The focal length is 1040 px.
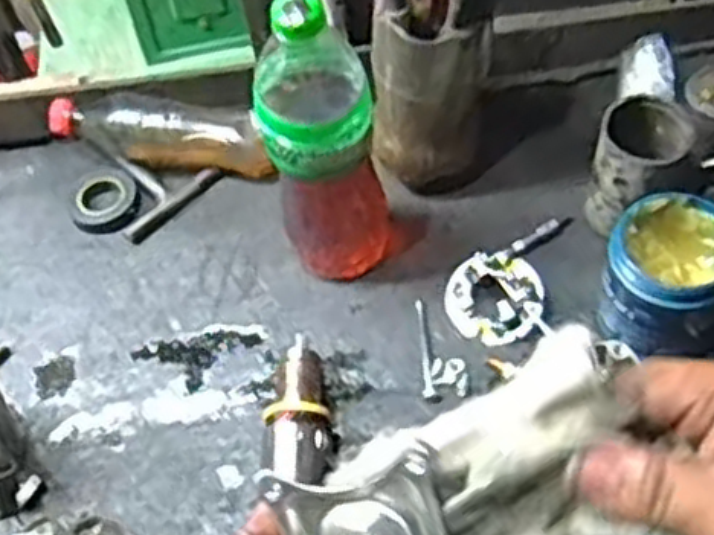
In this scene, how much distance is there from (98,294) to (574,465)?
57.5 cm

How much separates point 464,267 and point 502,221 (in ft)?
0.227

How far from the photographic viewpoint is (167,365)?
0.816 meters

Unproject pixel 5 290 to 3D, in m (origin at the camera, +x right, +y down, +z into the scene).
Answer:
(-0.291, 0.019, 0.868)

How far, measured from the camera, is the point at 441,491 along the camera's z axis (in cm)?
38.6

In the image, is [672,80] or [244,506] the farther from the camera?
[672,80]

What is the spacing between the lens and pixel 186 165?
88.9 cm

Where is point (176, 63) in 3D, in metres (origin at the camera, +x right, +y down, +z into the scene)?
(-0.179, -0.203, 1.036)

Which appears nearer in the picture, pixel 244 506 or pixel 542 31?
pixel 244 506

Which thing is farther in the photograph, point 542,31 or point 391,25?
point 542,31

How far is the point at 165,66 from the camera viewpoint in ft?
3.395

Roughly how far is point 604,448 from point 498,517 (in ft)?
0.162

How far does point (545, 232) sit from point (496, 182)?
0.083 m

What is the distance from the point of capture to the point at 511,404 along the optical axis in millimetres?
384

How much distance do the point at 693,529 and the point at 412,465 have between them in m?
0.100

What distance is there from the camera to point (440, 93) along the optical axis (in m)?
0.780

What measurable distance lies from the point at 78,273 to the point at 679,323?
0.485 metres

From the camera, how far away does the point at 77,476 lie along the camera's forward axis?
0.767 metres

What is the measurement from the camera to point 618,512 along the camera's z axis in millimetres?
361

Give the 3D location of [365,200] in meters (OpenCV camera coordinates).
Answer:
(0.007, -0.051, 0.784)

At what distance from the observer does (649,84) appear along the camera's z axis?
0.892 meters
